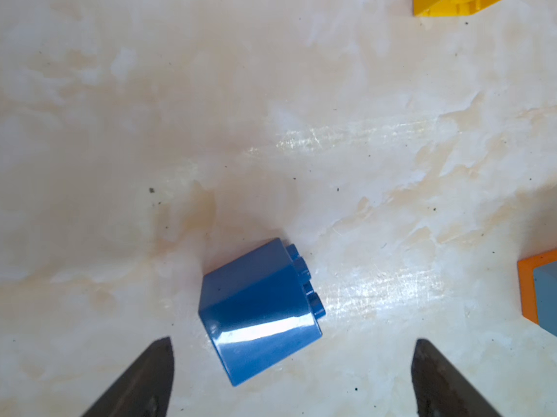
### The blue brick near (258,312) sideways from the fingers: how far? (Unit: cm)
1.3 cm to the left

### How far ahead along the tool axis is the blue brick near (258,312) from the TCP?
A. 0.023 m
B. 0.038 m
A

